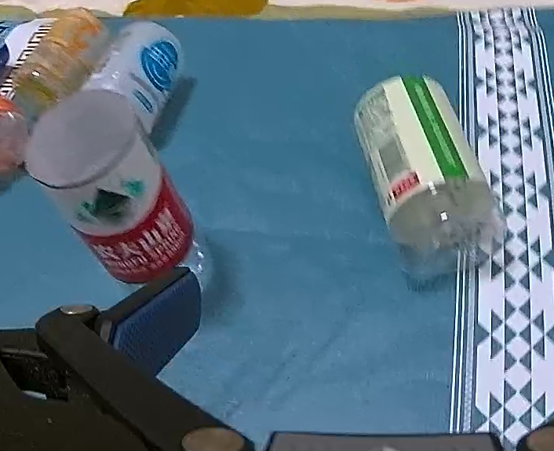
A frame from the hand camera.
> Need to know the nearer one: the surface at 61,30 or the surface at 140,377.
the surface at 140,377
> Can you tell if the surface at 210,5 is more than 390 millimetres away from the camera?
yes
> Give me the depth of the surface at 107,246.
around 284 millimetres
> Estimate the camera's range to the surface at 180,180.
around 398 millimetres
